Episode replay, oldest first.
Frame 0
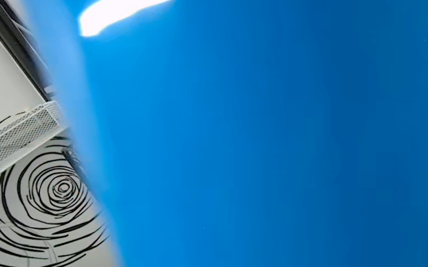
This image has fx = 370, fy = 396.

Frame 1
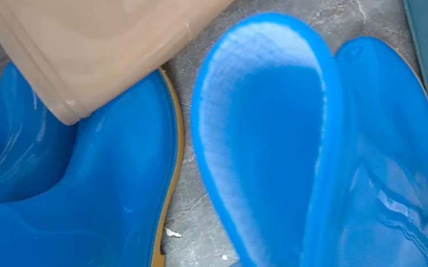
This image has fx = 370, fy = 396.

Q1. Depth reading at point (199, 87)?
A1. 0.086 m

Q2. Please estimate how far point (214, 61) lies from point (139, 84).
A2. 0.275 m

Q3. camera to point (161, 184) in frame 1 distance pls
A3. 0.356 m

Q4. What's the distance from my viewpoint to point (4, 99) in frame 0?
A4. 0.844 m

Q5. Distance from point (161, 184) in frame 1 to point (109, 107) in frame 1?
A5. 0.075 m

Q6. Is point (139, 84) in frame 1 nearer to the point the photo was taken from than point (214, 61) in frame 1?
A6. no

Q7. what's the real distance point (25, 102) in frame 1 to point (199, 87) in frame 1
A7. 0.333 m

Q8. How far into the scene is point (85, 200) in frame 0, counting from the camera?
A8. 0.927 m

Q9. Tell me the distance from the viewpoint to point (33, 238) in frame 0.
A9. 0.869 m

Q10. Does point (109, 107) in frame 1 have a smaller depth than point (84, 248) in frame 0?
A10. yes

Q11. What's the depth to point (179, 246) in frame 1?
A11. 0.373 m

